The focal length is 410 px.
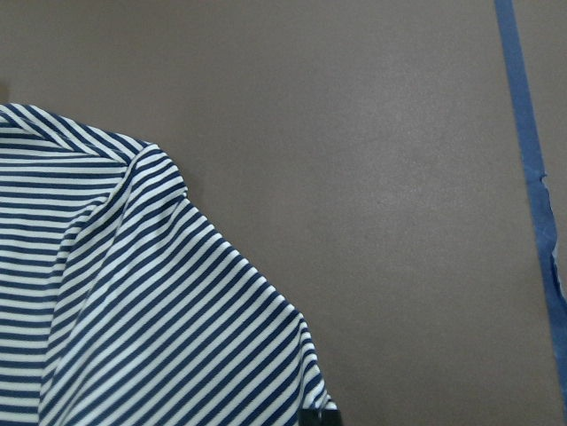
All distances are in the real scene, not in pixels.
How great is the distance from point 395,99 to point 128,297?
0.575ft

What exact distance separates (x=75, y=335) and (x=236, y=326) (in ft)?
0.24

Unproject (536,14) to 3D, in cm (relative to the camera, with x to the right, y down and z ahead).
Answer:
(15.0, -11.7, 24.2)

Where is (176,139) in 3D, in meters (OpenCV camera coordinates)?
(-0.062, -0.041, 0.236)

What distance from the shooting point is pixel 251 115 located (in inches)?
9.29

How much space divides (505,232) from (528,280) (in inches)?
0.94

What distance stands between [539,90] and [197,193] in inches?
7.65

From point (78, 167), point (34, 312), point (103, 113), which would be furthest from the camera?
point (103, 113)

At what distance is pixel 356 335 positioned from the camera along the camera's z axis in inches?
7.25

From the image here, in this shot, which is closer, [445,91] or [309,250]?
[309,250]

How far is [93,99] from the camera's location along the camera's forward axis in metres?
0.25

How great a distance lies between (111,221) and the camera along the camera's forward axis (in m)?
0.21

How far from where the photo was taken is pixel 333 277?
0.641ft

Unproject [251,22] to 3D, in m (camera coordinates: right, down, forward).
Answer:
(-0.022, -0.121, 0.264)

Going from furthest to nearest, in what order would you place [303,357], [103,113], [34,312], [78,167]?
1. [103,113]
2. [78,167]
3. [34,312]
4. [303,357]

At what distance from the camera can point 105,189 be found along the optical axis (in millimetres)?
220

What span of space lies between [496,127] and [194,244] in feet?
0.55

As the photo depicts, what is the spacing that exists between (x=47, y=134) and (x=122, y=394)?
15.4 cm

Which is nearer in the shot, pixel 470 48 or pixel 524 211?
pixel 524 211

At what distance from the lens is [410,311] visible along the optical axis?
186 mm

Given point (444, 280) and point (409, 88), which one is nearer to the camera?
point (444, 280)

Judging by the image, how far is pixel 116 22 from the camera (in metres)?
0.28

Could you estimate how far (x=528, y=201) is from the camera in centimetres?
19.9
